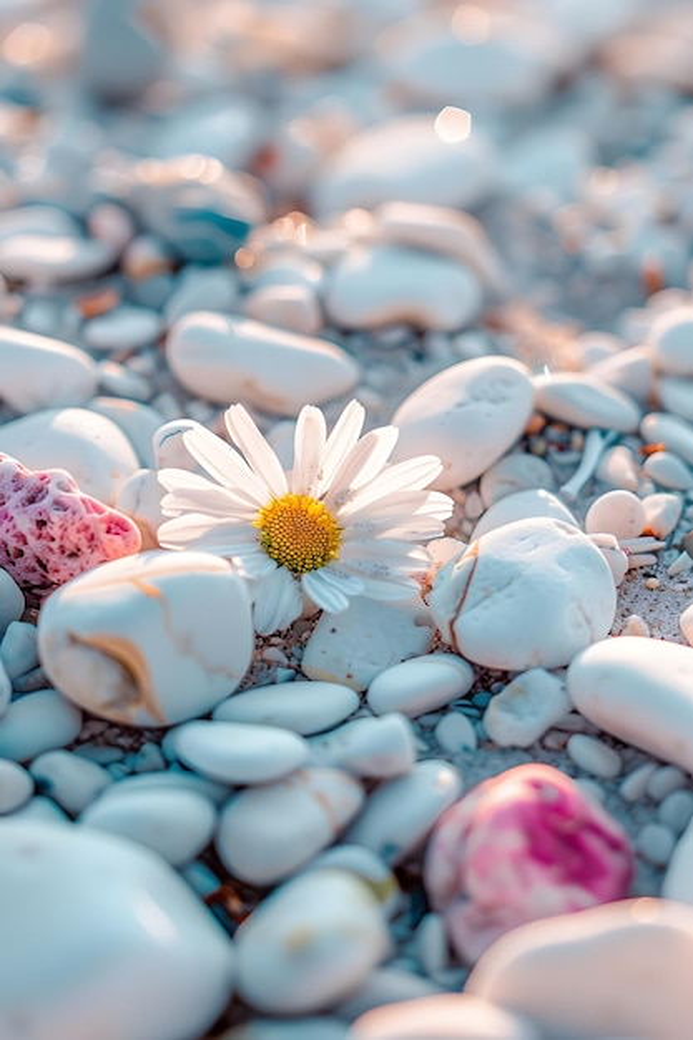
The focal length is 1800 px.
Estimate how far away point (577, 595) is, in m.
0.271
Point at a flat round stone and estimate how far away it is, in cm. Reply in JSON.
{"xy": [466, 417], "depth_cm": 31.1}
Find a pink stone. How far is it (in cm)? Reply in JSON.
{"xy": [522, 856], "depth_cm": 23.7}
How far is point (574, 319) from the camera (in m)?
0.398
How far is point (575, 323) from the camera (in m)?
0.396
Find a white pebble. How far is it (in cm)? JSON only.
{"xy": [421, 685], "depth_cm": 26.6}
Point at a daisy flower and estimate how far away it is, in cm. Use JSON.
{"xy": [308, 514], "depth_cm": 28.2}
